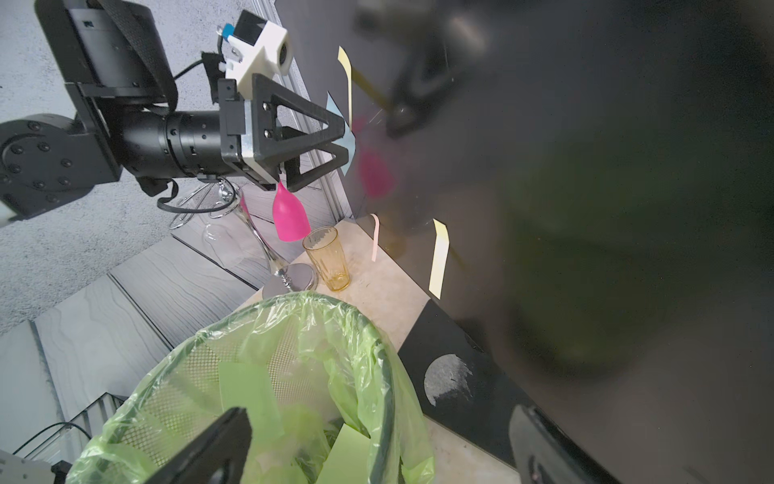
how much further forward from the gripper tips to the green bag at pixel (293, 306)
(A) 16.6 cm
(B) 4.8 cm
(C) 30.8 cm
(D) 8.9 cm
(A)
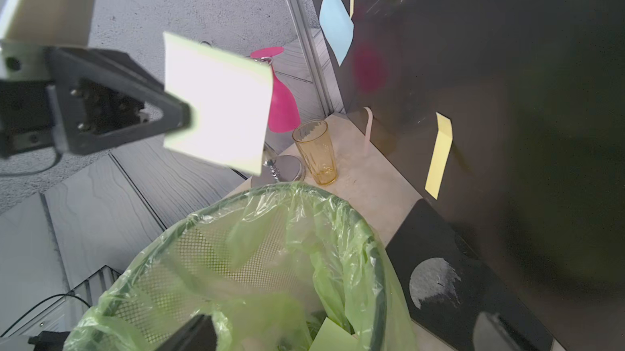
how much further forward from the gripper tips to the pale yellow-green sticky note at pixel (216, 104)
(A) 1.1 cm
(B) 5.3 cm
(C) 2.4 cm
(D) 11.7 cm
(D)
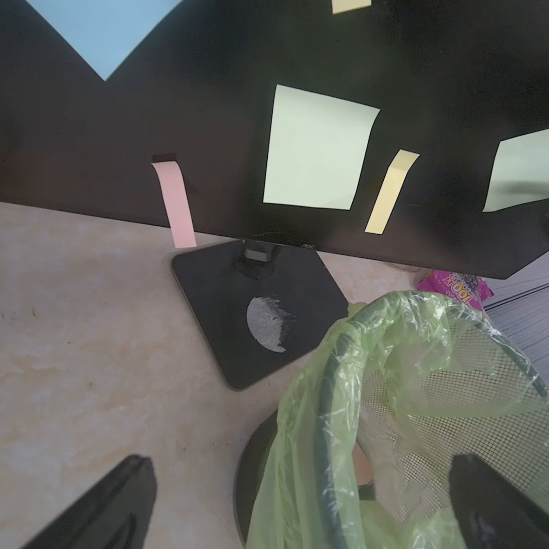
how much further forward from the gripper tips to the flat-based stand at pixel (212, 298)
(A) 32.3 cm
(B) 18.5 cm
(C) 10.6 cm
(A)
